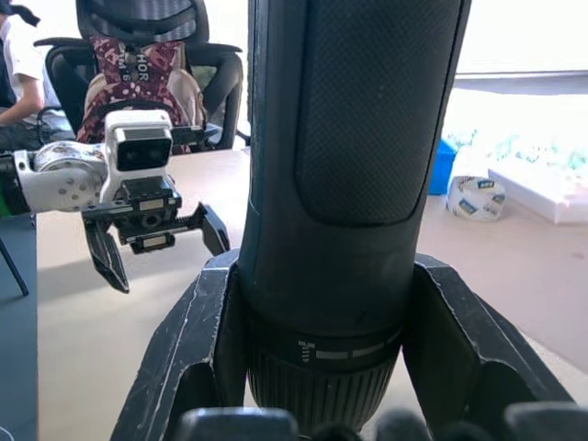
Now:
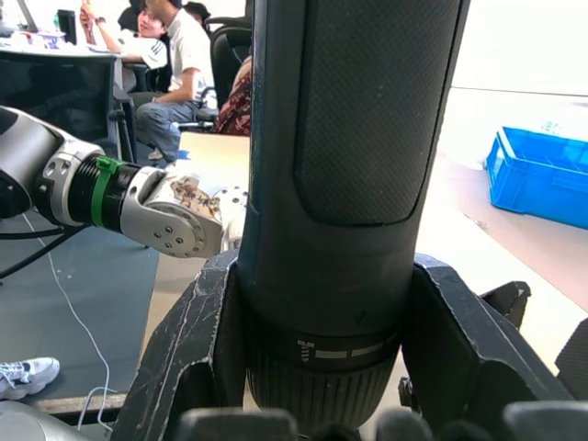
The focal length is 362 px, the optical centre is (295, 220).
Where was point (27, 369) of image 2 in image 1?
out of view
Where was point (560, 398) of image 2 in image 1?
on the gripper
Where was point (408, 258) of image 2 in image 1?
on the gripper
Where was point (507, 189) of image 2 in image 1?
hidden
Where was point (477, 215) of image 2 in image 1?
hidden
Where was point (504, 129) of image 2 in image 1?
hidden
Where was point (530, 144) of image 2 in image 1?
hidden
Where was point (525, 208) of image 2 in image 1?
hidden
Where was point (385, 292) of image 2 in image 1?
on the gripper
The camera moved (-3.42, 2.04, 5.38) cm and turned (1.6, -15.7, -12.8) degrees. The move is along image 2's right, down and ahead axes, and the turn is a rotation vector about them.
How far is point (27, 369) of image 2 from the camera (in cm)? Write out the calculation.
Same point in image 1: out of view, so can't triangulate
Estimated depth ≈ 87.9 cm
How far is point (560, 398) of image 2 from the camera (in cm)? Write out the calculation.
Same point in image 1: it moves with the camera, so can't triangulate
Estimated depth ≈ 5.3 cm
